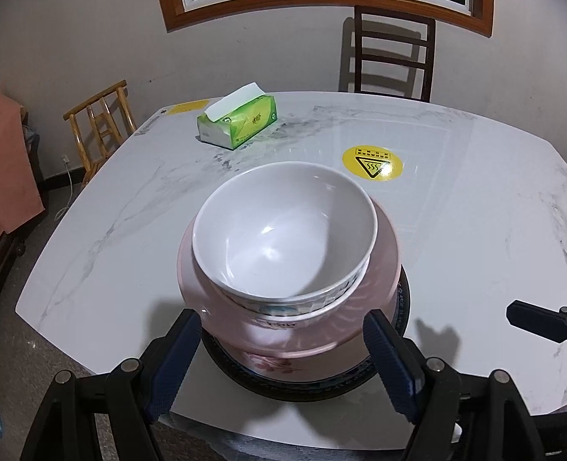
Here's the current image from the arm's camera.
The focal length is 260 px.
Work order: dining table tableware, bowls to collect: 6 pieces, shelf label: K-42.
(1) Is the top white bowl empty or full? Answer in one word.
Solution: Empty
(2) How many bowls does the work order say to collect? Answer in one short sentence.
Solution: The work order says to collect 6 pieces.
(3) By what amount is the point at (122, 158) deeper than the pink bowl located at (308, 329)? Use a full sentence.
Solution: Subtracting the depth of the pink bowl located at (308, 329) from that of the point at (122, 158) gives 37.8 cm.
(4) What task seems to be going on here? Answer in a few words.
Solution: Stacking or unstacking dishes
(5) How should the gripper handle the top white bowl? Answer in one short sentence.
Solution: Grip it gently by the rim and lift it straight up so it doesn't knock the dishes below.
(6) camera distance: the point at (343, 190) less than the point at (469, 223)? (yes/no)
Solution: Yes
